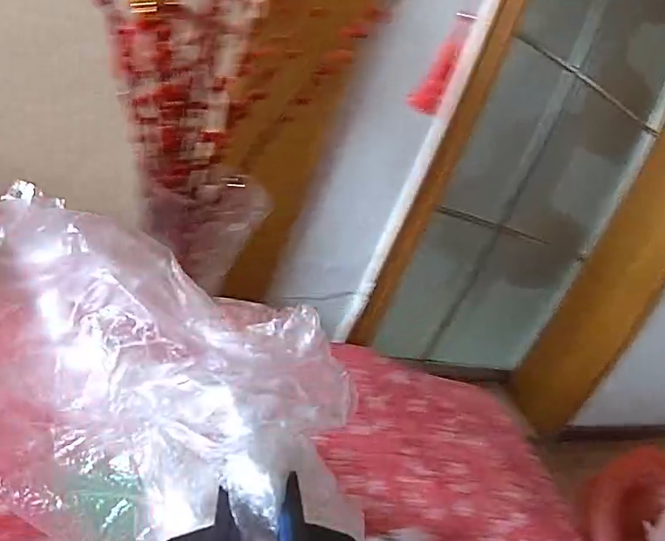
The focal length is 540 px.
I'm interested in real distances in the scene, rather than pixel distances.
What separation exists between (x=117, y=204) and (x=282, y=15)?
38.6 cm

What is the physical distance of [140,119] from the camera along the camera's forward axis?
1.483 feet

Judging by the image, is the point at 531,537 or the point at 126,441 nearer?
the point at 126,441

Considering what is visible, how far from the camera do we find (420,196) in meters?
0.954

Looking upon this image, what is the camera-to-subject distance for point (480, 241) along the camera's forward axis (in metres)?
1.513

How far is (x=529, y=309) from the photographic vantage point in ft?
5.737

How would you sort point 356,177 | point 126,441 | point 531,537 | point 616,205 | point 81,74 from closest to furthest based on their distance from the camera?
point 126,441
point 531,537
point 81,74
point 356,177
point 616,205

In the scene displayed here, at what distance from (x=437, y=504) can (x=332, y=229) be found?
69.0 cm

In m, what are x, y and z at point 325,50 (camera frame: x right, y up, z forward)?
(-0.002, 0.328, 0.751)

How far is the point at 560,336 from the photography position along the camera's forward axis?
172.1 centimetres

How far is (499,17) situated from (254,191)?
574 millimetres

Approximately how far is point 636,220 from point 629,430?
3.239 ft

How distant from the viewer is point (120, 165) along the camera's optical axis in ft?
2.509

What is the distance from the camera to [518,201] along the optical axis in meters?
1.476

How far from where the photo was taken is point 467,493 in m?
0.319

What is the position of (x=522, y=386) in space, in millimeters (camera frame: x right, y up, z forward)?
(697, -392, 1828)

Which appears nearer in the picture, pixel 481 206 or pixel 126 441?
pixel 126 441
